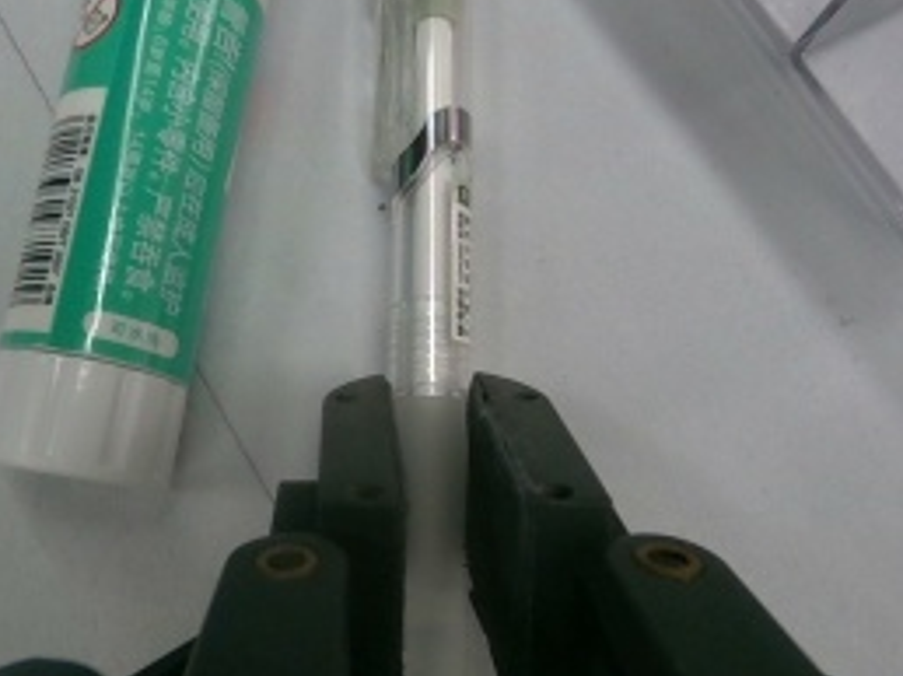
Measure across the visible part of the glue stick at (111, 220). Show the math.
Real size ≈ 2.3 cm
Endpoints: (34, 203), (215, 243)
Size in pixels = sqrt((215 - 34)^2 + (243 - 203)^2) = 185 px
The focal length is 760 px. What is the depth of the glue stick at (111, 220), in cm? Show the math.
Distance = focal length * real size / size in pixels = 760 * 2.3 / 185 = 9.4 cm
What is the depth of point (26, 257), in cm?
9.6
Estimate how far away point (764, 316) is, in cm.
11.5
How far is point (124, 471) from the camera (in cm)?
9.3
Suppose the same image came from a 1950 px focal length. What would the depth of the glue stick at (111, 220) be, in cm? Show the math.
Distance = focal length * real size / size in pixels = 1950 * 2.3 / 185 = 24.2 cm
